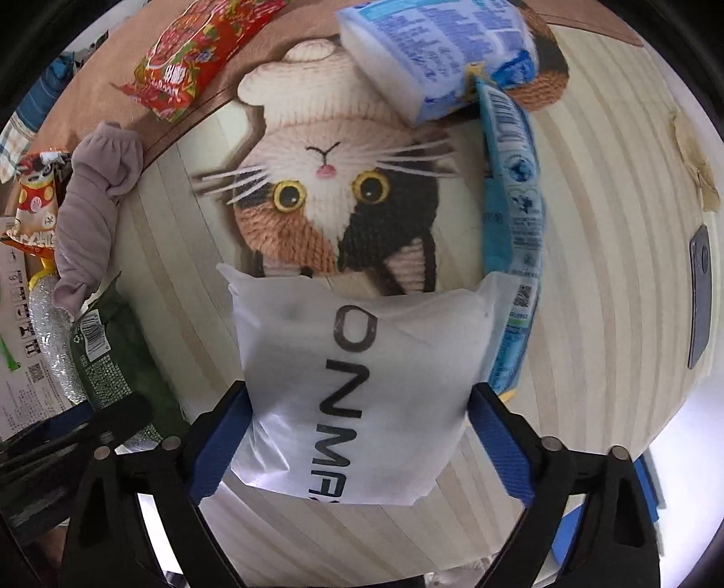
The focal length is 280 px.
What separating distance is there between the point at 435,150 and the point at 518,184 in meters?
0.04

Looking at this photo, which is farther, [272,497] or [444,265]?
[272,497]

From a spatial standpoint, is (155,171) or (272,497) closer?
(155,171)

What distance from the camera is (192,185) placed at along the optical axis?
123mm

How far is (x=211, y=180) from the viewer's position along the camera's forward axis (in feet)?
0.40

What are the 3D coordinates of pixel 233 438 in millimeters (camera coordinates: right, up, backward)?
(-44, -46, -83)

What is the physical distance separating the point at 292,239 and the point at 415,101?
8.7 cm

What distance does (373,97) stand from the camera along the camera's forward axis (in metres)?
0.11

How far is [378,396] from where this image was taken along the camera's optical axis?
0.09 metres

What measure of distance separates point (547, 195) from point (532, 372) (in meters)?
0.10

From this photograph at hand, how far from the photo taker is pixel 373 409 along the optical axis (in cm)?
9.1

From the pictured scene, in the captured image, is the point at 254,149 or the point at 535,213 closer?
the point at 535,213

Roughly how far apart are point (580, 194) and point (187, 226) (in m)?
0.23

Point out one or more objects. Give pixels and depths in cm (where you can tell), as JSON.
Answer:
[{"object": "knitted cat-face mat", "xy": [340, 190], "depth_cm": 12.4}, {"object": "phone", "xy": [700, 294]}, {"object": "blue-white tissue pack", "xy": [444, 50]}, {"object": "red snack bag", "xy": [195, 59]}, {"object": "blue sachet", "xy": [516, 226], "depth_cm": 10.3}, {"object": "white soft packet", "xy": [358, 385], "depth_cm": 8.9}]

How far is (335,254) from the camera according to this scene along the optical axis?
0.13 metres

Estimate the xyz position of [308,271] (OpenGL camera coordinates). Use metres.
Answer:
(-0.024, 0.017, -0.133)

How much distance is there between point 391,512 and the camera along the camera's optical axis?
167 mm

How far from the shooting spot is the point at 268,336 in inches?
3.50
